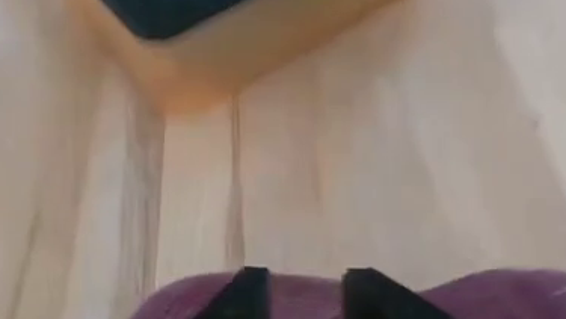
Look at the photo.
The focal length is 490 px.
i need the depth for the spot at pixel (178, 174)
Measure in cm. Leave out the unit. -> 28.7
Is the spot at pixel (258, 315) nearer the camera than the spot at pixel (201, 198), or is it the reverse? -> spot at pixel (258, 315)
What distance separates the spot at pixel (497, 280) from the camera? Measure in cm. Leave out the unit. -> 24.9
